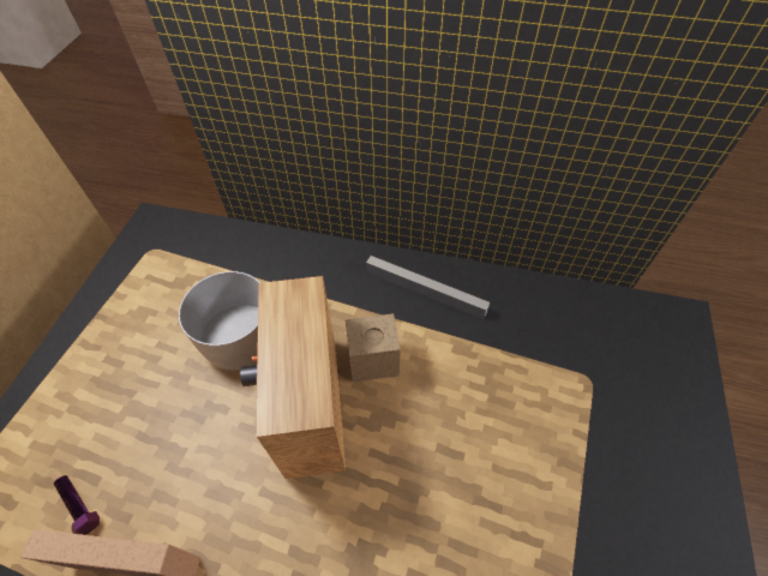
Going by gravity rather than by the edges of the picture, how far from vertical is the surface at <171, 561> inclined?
0°.
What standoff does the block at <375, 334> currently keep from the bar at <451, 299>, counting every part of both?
9 cm.
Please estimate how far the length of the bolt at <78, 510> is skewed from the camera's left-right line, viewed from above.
46°.
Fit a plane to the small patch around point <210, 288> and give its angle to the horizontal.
89°.
